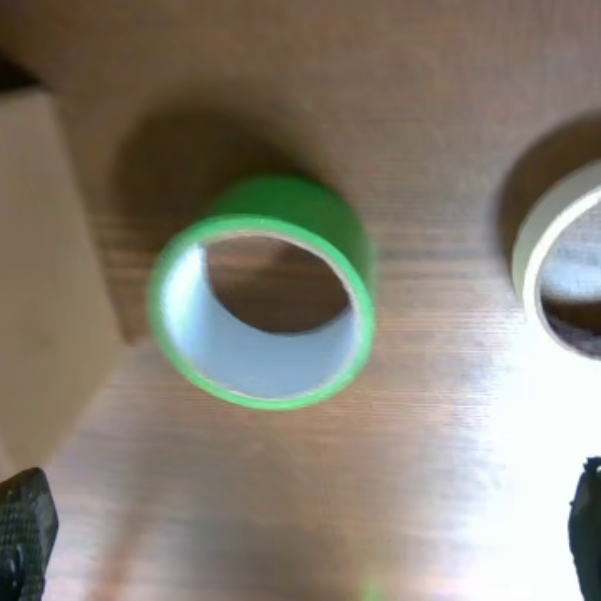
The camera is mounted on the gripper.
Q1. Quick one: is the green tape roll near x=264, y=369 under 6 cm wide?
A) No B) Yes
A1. A

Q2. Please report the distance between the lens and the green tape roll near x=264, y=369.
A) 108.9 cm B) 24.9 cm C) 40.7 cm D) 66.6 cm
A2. B

